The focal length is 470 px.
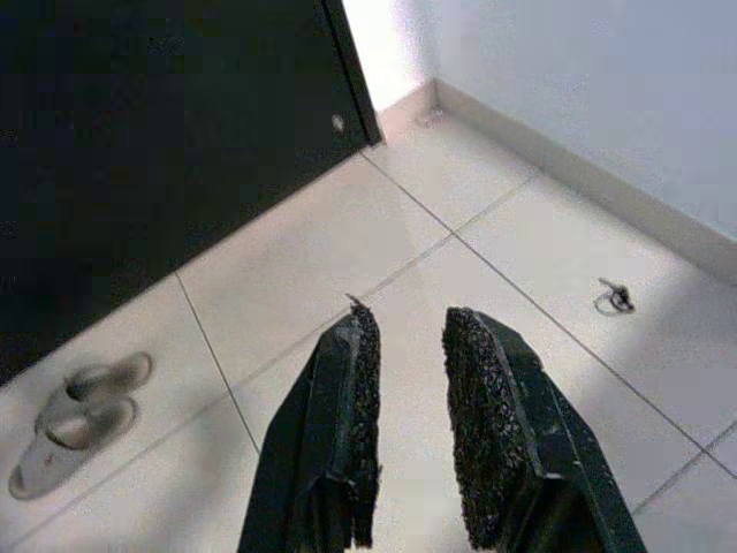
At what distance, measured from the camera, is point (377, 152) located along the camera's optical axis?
1.232 meters

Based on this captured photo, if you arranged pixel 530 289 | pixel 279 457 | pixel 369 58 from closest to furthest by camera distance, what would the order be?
pixel 279 457 → pixel 530 289 → pixel 369 58

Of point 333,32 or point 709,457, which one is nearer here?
point 709,457

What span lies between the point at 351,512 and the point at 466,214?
1003mm

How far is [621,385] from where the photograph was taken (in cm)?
77.1

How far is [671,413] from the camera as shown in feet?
2.389

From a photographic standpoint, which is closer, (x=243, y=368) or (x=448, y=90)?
(x=243, y=368)

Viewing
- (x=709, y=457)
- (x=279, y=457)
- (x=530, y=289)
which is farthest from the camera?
(x=530, y=289)

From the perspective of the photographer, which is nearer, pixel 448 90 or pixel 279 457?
pixel 279 457

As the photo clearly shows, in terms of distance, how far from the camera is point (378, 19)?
3.458 feet

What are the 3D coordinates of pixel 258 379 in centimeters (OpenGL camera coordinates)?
(-21.9, -21.5, -93.9)

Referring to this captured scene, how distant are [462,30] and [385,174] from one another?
0.363 m

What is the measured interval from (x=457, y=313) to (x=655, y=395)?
0.803 meters

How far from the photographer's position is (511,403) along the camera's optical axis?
0.075m

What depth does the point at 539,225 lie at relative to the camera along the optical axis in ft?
3.176

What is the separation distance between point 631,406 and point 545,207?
1.402ft

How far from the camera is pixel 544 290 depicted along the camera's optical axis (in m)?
0.890

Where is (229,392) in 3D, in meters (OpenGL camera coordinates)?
(-0.285, -0.248, -0.967)

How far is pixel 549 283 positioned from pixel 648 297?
0.549 ft

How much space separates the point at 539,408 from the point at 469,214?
991 millimetres

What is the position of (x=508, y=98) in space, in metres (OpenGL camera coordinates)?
(0.309, 0.381, -1.021)

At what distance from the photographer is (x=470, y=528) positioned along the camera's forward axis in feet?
0.276

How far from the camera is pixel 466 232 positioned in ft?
3.310
